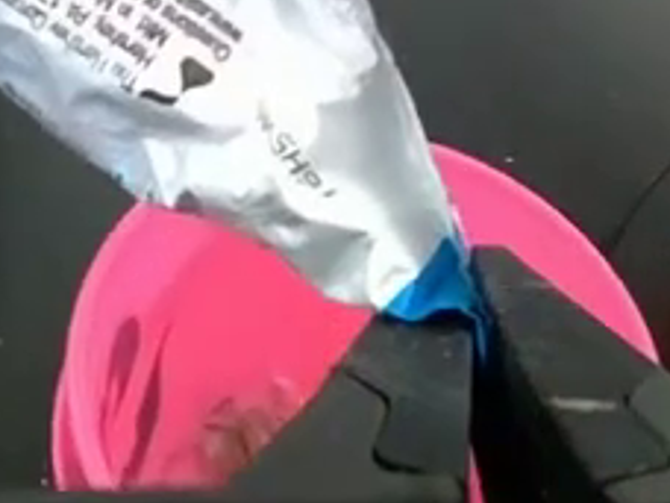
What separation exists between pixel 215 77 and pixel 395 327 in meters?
0.033

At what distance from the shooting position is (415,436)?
0.067 metres

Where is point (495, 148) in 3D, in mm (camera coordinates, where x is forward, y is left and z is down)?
(452, -77, -50)

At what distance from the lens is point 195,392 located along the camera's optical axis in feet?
1.034

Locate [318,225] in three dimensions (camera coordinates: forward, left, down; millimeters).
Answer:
(97, 2, -3)

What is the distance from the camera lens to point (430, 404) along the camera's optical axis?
0.235 ft

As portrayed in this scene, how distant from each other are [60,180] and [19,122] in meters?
0.039

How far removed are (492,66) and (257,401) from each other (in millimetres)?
240

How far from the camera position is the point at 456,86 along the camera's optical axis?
47.5 cm

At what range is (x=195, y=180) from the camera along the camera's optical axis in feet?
0.326

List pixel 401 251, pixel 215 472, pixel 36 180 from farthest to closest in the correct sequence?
pixel 36 180, pixel 215 472, pixel 401 251

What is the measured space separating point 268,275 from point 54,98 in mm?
200

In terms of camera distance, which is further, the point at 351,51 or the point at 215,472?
the point at 215,472

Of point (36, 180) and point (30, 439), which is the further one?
point (36, 180)

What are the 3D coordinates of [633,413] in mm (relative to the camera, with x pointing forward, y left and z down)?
(70, -22, 12)

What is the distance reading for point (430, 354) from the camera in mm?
80

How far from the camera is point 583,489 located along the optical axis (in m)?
0.066

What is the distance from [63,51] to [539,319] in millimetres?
55

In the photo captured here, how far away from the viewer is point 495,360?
88 mm

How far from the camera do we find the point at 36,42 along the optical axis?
99 millimetres

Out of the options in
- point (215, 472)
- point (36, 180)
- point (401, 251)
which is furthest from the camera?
point (36, 180)

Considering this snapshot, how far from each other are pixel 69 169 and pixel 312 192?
1.056ft
